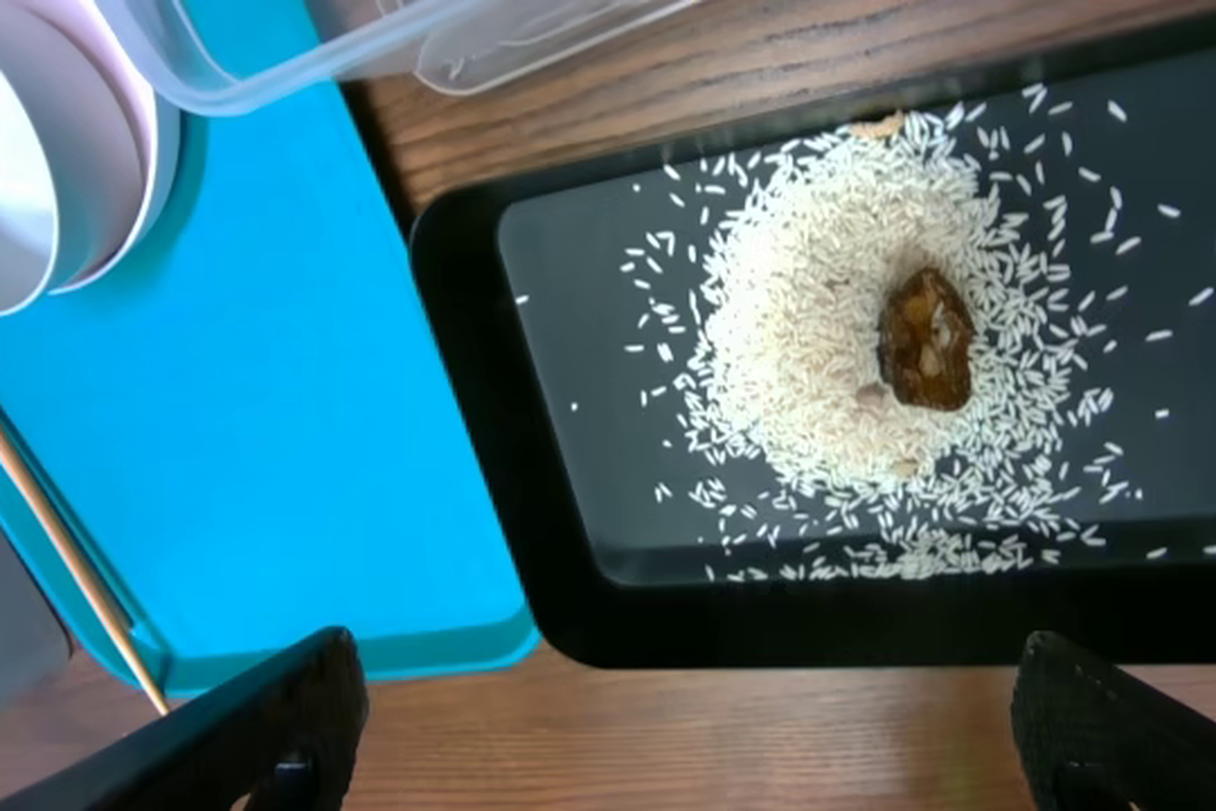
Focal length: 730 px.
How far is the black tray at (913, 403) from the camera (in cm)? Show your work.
True size ~ 19.3 cm
Endpoints: (911, 85), (916, 664)
Size in pixels = sqrt((916 - 911)**2 + (664 - 85)**2) = 579 px
Depth = focal length * true size / size in pixels = 730 * 19.3 / 579 = 24.3 cm
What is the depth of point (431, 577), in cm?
34.4
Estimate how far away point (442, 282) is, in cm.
25.1
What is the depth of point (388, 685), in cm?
38.5
